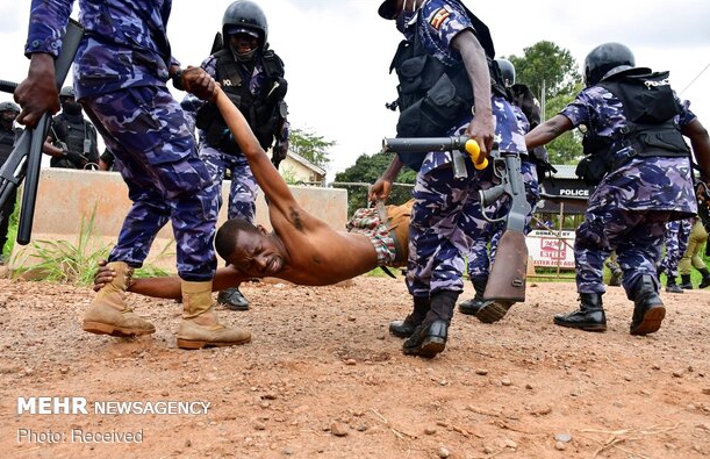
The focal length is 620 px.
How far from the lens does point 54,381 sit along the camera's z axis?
2.43 metres

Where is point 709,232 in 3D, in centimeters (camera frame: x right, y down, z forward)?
(468, 5, 815)

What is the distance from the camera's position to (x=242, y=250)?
281 cm

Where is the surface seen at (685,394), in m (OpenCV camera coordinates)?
(1.39, 0.70, 2.60)

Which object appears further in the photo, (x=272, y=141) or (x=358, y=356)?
(x=272, y=141)

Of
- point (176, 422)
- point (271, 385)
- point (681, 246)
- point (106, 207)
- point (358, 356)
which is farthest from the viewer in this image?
point (681, 246)

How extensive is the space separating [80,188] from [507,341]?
4.28 m

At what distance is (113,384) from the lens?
93.9 inches

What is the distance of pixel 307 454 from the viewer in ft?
5.94

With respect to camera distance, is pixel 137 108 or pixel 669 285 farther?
pixel 669 285

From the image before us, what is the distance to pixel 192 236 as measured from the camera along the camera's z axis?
2824 mm

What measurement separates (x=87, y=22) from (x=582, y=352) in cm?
291

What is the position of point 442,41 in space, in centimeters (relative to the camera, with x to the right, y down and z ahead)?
(41, -89, 290)

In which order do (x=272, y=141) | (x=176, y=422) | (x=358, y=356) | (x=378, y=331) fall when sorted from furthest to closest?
(x=272, y=141) > (x=378, y=331) > (x=358, y=356) > (x=176, y=422)

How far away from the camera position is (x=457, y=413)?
2.18 m

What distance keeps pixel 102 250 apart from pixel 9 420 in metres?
3.82

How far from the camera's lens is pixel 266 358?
2.78 m

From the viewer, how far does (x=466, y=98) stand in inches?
118

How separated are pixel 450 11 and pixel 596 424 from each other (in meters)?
1.90

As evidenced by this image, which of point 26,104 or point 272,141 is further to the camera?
point 272,141

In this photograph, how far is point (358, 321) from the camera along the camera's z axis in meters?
4.01

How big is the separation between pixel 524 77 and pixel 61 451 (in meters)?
40.9

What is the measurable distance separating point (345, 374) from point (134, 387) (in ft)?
2.72
